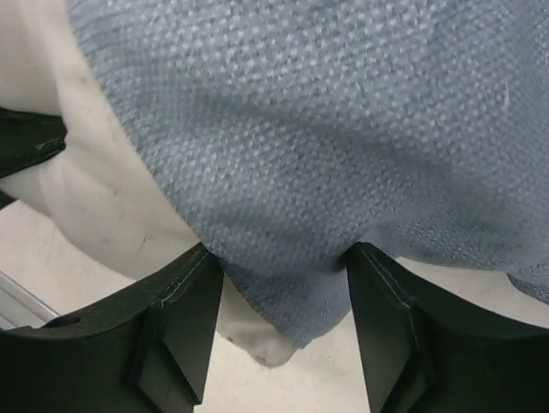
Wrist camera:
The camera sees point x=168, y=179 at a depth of 11.3 cm.
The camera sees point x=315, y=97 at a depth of 9.5 cm.
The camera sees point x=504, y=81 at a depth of 10.3 cm.
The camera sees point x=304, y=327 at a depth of 14.8 cm.
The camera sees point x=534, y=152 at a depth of 11.6 cm.
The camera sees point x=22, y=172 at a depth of 14.5 cm.
